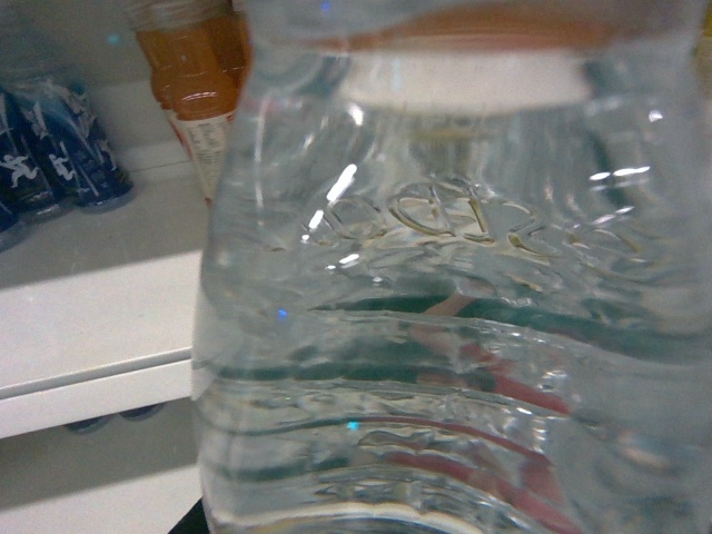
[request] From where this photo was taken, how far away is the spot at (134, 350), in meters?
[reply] Approximately 0.318 m.
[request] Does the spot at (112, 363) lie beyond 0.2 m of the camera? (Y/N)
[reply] Y.
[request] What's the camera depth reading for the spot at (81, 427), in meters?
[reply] Approximately 0.629 m.
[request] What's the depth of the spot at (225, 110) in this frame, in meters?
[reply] Approximately 0.407 m.
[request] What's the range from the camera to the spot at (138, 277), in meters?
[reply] Approximately 0.400 m.
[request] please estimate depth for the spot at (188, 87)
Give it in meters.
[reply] Approximately 0.396 m.
